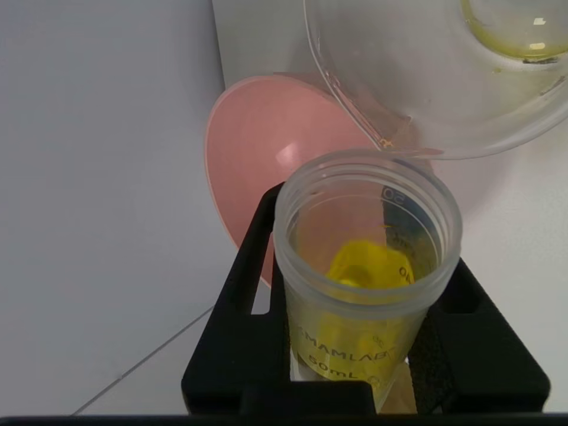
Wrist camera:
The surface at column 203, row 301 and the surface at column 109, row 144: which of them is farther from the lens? the surface at column 203, row 301
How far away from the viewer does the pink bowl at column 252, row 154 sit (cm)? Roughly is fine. roughly 26 centimetres
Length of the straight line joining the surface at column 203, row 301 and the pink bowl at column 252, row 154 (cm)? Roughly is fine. roughly 19 centimetres
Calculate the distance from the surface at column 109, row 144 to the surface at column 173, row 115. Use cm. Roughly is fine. roughly 5 centimetres
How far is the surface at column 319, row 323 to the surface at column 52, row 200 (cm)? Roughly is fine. roughly 23 centimetres
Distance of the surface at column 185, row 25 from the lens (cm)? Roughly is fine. roughly 28 centimetres
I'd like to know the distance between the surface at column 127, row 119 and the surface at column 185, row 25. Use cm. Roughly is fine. roughly 8 centimetres
